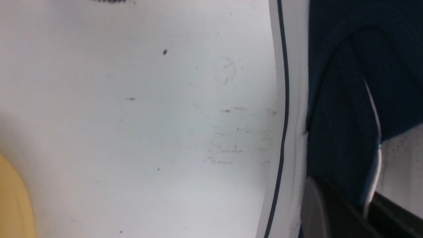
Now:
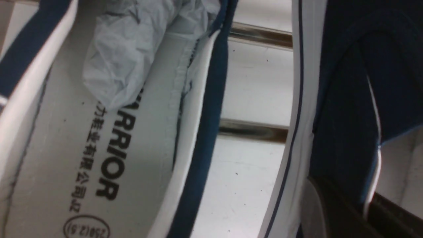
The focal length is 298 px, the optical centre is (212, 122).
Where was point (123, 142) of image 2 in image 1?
out of view
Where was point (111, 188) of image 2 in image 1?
out of view
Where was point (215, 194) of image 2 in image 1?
[205, 11]
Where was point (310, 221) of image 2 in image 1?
on the gripper
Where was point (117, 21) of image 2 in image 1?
out of view
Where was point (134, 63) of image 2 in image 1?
out of view
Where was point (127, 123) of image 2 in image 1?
out of view
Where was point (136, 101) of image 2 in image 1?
out of view
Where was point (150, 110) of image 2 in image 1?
out of view
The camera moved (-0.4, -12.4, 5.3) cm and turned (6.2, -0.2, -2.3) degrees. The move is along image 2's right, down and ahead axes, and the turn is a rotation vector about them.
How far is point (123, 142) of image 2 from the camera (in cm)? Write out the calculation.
Same point in image 1: out of view, so can't triangulate
Depth by eye ≈ 12.8 cm
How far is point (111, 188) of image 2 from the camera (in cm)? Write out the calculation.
Same point in image 1: out of view, so can't triangulate
Depth by eye ≈ 12.2 cm
